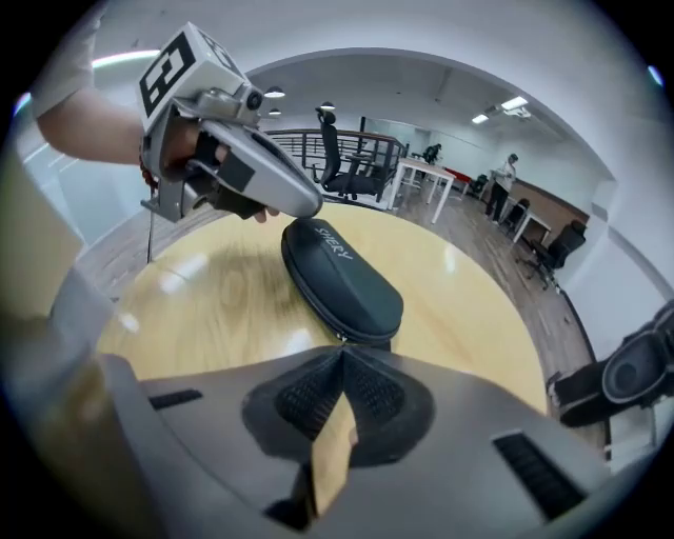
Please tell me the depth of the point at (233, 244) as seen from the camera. 0.214m
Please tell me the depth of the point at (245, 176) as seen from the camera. 0.093m
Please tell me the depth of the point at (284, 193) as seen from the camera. 0.106m
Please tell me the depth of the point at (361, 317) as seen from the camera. 0.127m
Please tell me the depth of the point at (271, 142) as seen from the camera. 0.115m
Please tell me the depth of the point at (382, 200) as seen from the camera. 2.364m
